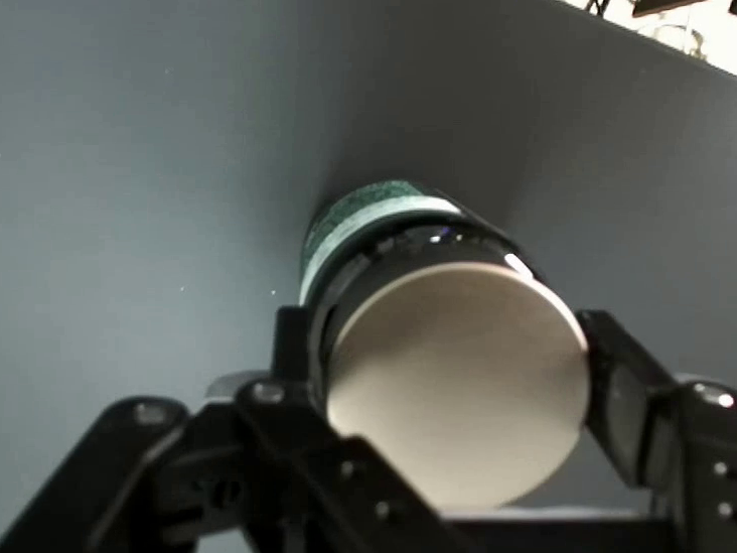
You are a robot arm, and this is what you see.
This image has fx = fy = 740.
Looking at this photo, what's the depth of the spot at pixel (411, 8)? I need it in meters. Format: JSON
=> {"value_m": 0.249}
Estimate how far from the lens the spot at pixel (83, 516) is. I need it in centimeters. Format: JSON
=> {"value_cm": 9.0}
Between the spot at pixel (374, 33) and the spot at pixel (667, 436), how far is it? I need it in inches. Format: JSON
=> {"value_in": 6.8}
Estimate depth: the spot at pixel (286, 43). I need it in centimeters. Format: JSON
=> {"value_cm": 24.8}
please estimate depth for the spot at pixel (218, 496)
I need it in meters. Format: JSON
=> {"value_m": 0.115}
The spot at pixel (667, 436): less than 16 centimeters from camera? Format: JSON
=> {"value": true}
